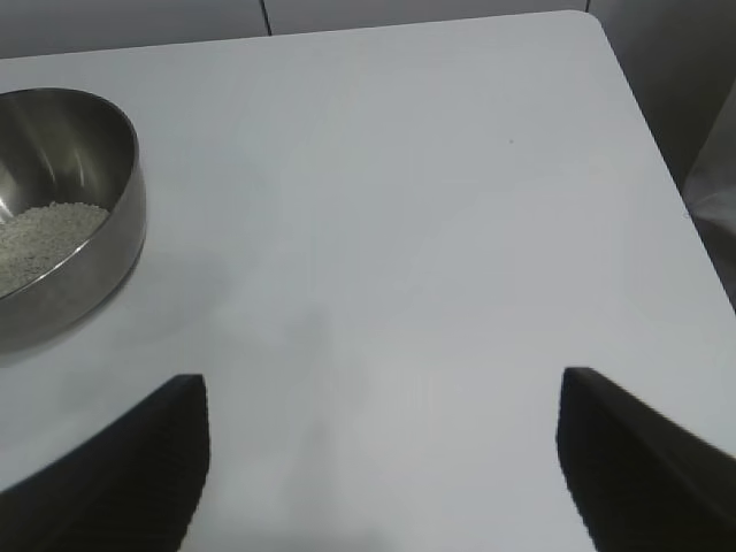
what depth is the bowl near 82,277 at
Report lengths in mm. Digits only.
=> 368
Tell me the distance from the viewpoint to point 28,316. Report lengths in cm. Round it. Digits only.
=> 35
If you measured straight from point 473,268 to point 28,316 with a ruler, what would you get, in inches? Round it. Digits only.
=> 11
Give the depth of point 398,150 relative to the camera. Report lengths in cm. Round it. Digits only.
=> 52
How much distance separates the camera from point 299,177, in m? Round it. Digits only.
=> 0.50
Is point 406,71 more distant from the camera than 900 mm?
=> No.
